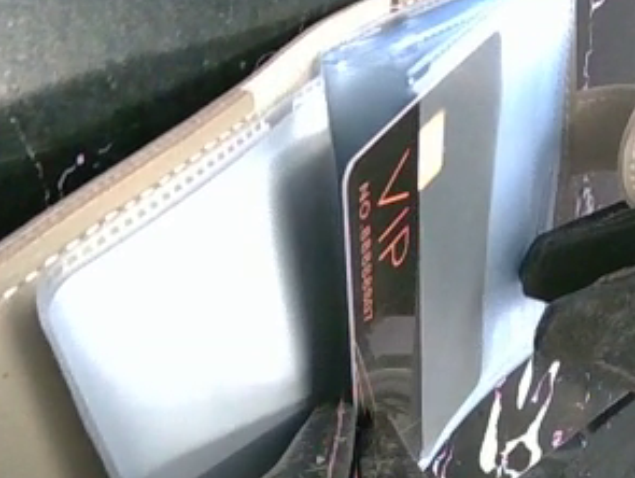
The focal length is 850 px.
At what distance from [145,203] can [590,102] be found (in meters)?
0.128

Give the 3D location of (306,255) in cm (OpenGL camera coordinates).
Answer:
(-0.1, -0.3, -12.5)

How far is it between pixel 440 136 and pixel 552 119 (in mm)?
54

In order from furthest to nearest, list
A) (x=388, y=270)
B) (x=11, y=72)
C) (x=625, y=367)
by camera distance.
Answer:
(x=625, y=367)
(x=388, y=270)
(x=11, y=72)

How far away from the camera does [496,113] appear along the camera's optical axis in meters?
0.156

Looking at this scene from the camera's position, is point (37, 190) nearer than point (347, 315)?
Yes

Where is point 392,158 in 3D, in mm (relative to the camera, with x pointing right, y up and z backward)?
(11, 12, -125)

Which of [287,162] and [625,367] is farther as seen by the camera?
[625,367]

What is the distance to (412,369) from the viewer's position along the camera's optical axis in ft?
0.503

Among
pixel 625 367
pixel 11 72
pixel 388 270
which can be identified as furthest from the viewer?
pixel 625 367

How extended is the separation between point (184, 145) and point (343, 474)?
1.83 inches

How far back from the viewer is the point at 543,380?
24.2 cm

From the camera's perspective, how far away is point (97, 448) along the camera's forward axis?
0.099 meters

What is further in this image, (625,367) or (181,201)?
(625,367)

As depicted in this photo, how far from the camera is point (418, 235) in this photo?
5.52 inches

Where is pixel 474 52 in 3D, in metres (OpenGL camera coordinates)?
(0.026, 0.031, -0.142)

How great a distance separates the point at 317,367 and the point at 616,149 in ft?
0.294

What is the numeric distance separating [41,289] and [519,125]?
10.7 cm

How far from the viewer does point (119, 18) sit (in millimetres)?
110

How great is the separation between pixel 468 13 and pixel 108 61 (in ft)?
0.203

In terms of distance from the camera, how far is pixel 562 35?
0.570ft

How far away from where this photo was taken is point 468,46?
0.140 metres

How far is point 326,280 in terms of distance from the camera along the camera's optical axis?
0.131 m
